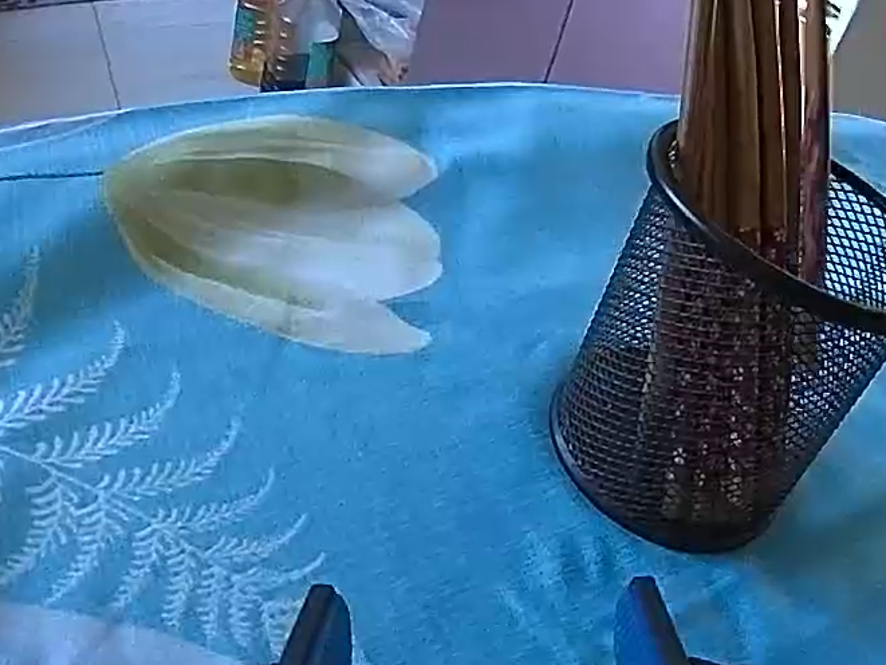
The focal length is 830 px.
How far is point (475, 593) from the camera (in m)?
0.205
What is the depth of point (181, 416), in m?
0.218
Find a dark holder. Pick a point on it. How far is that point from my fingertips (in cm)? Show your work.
Where the fingertips would meet: pixel (479, 610), depth ≈ 13.1 cm
Dark holder: pixel (715, 372), depth ≈ 20.2 cm
Forward = object depth - fingertip depth = 20.2 - 13.1 = 7.1 cm
Right of the fingertips ≈ 5.9 cm
Down from the fingertips ≈ -4.1 cm
Distance = √(forward² + right² + down²) = √(7.1² + 5.9² + (-4.1)²) = 10.1 cm
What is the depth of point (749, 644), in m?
0.214
